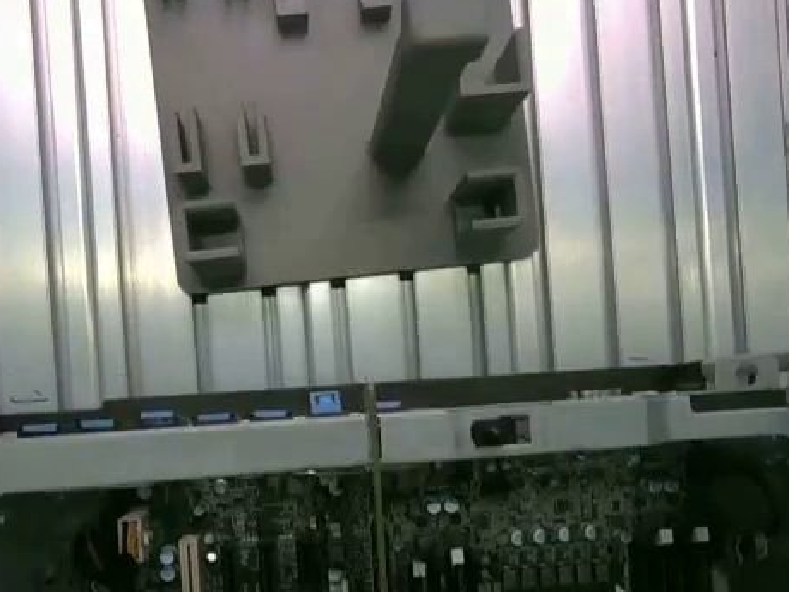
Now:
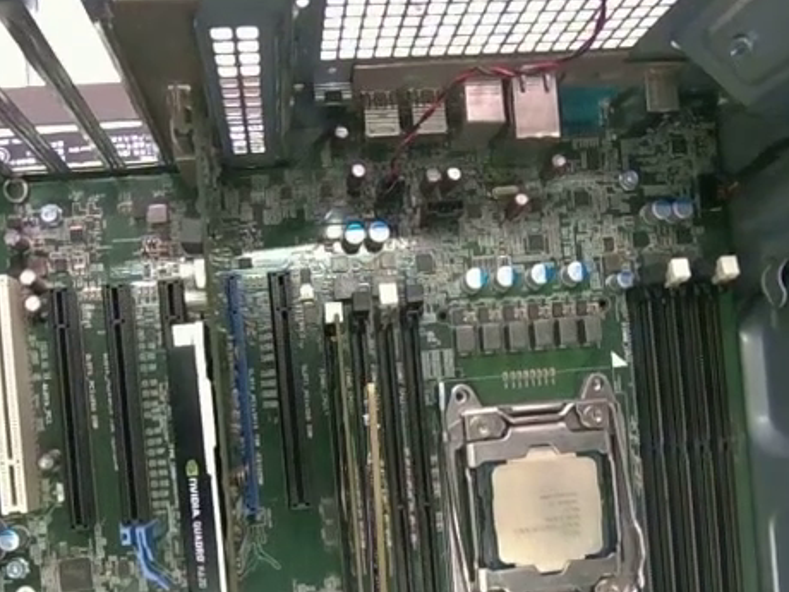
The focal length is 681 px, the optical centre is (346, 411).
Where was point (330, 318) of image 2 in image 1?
[416, 572]
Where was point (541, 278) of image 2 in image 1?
[565, 538]
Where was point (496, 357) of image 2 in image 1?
[531, 590]
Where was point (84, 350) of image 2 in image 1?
[243, 582]
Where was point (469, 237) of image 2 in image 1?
[514, 502]
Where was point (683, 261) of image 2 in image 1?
[668, 531]
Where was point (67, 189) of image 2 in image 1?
hidden
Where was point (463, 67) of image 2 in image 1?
hidden
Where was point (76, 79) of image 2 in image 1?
hidden
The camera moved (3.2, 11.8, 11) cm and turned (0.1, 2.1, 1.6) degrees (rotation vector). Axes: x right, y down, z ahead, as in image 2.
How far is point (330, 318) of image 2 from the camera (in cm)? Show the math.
Same point in image 1: (416, 572)
Lens distortion: small
Without the rotation = (416, 572) rotated by (-0.1, -2.1, -1.6) degrees = (395, 571)
Shift in y = 571 - 318 = 253 px
Pixels from centre = 571 - 411 = 160 px
Depth = (focal length * move down - pixels from centre * move ahead) / shift = (681 * 11.8 - 160 * 11) / 253 = (8035.8 - 1760) / 253 = 6275.8 / 253 = 24.8 cm
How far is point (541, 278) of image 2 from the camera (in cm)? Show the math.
Same point in image 1: (565, 538)
Lens distortion: small
Without the rotation = (565, 538) rotated by (-0.1, -2.1, -1.6) degrees = (541, 532)
Shift in y = 532 - 278 = 254 px
Pixels from centre = 532 - 411 = 121 px
Depth = (focal length * move down - pixels from centre * move ahead) / shift = (681 * 11.8 - 121 * 11) / 254 = (8035.8 - 1331) / 254 = 6704.8 / 254 = 26.4 cm
